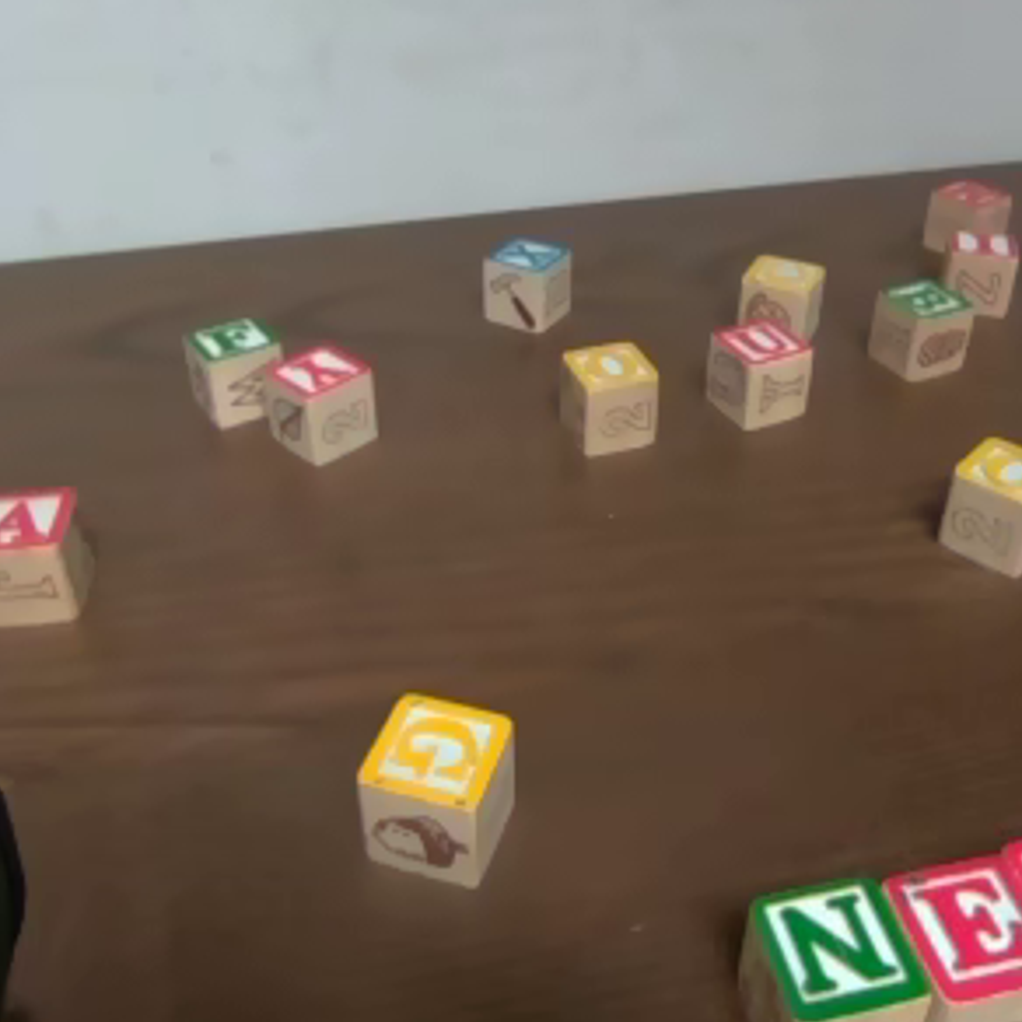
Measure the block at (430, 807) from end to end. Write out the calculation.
True span ≈ 4.2 cm
Edges: (414, 874), (457, 704)
Span in pixels = √((457 - 414)² + (874 - 704)²) = 175 px
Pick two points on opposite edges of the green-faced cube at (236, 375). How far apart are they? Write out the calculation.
True span ≈ 4.0 cm
Edges: (226, 322), (246, 421)
Span in pixels = √((246 - 226)² + (421 - 322)²) = 101 px
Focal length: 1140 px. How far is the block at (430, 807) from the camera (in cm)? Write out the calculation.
Distance = focal length × true span / span in pixels = 1140 × 4.2 / 175 = 27.4 cm
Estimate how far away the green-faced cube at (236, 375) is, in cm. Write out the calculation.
Distance = focal length × true span / span in pixels = 1140 × 4.0 / 101 = 45.1 cm
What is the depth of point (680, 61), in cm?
61.8
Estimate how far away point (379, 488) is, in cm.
41.7
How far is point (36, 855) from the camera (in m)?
0.286
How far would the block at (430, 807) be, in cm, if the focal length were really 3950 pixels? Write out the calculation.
Distance = focal length × true span / span in pixels = 3950 × 4.2 / 175 = 94.8 cm
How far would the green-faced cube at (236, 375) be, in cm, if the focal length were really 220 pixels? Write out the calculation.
Distance = focal length × true span / span in pixels = 220 × 4.0 / 101 = 8.7 cm
